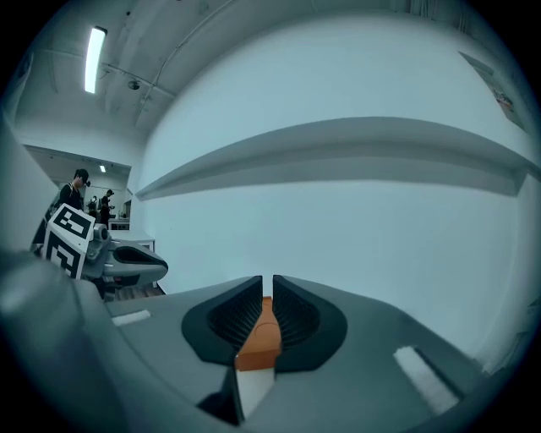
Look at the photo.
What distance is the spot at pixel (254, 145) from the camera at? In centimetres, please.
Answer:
54.4
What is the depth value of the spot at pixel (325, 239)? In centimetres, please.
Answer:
44.8
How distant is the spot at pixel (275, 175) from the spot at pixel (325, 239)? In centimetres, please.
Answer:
34.5
